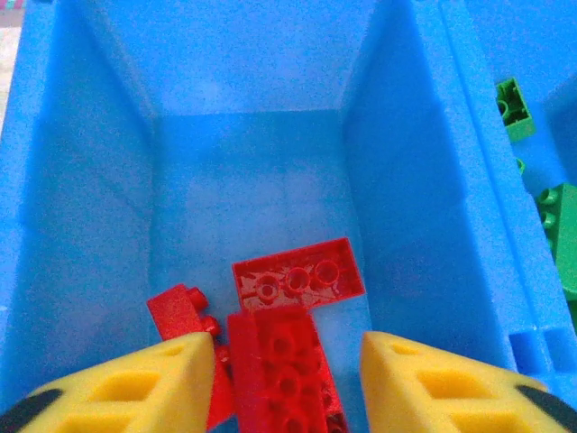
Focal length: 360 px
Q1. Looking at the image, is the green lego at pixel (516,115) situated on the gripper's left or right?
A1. right

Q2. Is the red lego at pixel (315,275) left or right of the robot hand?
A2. right

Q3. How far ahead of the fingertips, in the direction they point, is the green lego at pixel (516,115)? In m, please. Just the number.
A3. 0.163

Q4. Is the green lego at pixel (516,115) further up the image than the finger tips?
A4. yes

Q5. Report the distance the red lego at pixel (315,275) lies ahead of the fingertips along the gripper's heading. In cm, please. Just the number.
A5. 8.4

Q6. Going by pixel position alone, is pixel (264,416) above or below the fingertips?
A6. below

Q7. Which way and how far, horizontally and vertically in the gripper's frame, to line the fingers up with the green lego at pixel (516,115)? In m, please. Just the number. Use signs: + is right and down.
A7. 0.149, -0.033

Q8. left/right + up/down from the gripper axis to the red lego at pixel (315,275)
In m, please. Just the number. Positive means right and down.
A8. 0.016, 0.035

